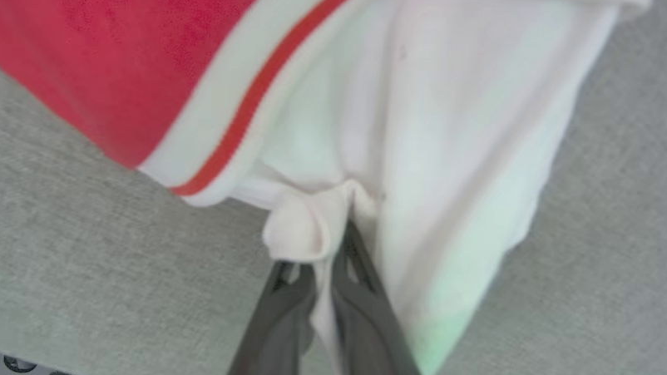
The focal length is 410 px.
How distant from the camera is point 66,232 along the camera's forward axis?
10.7cm

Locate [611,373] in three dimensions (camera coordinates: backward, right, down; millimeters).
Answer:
(-179, 125, 84)

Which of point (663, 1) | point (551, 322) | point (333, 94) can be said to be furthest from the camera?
point (551, 322)

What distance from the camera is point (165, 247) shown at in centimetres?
11.6

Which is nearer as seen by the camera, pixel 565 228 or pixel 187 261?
pixel 187 261

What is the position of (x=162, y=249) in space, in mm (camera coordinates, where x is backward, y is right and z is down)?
(-116, -50, 18)

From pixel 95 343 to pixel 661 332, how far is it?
23.0 cm

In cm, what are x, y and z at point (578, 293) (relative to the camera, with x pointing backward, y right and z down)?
(-15.4, 9.3, 4.0)

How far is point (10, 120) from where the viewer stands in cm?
9.7

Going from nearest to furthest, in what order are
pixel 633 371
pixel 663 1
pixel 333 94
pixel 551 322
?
pixel 333 94 < pixel 663 1 < pixel 551 322 < pixel 633 371

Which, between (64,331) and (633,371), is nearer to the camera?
(64,331)

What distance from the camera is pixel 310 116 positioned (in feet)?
0.337

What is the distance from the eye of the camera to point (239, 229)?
0.118 m

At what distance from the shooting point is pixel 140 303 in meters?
0.119

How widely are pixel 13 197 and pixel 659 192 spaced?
0.210 metres

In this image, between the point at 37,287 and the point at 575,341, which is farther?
the point at 575,341

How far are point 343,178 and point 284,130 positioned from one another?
0.064 ft

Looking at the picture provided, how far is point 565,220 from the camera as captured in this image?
139 millimetres

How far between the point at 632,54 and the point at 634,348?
131 millimetres

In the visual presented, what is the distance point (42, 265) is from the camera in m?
0.108

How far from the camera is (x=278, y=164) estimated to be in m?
0.104

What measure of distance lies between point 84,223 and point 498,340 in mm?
146
